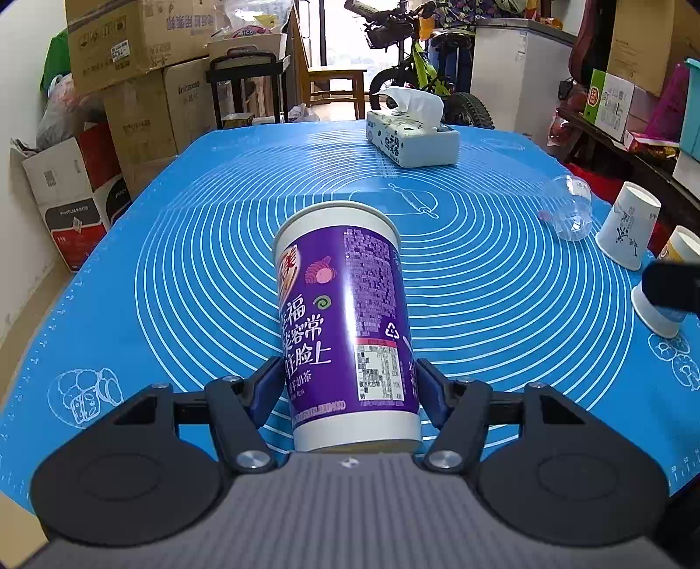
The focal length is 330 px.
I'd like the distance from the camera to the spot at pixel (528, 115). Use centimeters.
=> 111.0 cm
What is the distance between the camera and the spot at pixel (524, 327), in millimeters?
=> 204 mm
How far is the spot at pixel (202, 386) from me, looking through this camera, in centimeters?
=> 17.3 cm
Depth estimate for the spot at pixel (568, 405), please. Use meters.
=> 0.075 m
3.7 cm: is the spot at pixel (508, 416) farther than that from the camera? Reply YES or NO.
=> YES
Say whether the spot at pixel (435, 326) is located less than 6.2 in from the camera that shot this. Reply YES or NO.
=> NO
